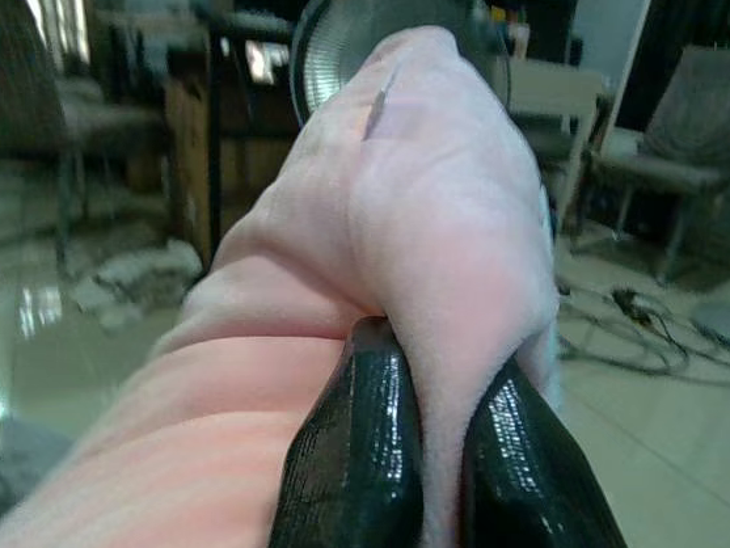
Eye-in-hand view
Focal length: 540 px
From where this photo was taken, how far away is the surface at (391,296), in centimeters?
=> 8 cm
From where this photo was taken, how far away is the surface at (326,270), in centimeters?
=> 11 cm
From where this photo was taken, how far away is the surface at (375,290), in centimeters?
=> 9 cm
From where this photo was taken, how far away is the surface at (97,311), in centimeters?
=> 118 cm
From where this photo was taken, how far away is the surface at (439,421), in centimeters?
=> 6 cm
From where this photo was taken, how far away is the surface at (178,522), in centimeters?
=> 7 cm
